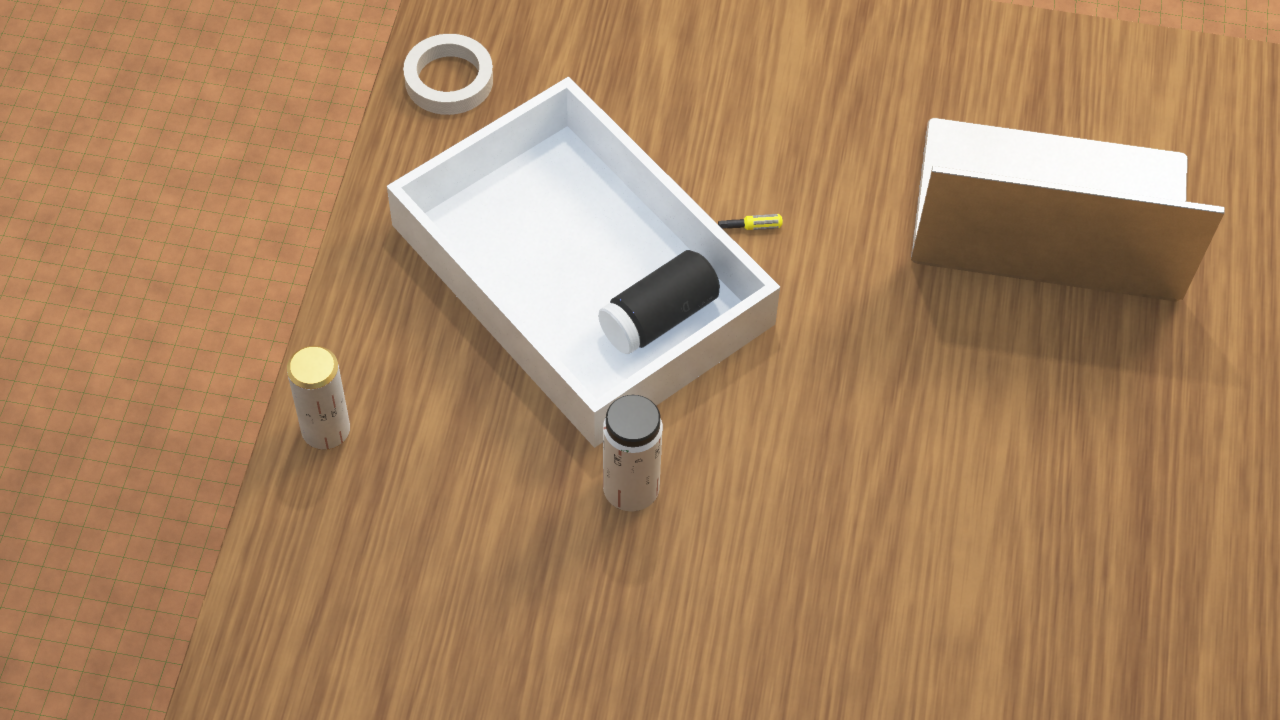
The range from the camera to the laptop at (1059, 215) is 2.29 m.
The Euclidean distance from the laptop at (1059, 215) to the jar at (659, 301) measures 0.44 m.
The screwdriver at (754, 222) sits 2.44 m from the camera.
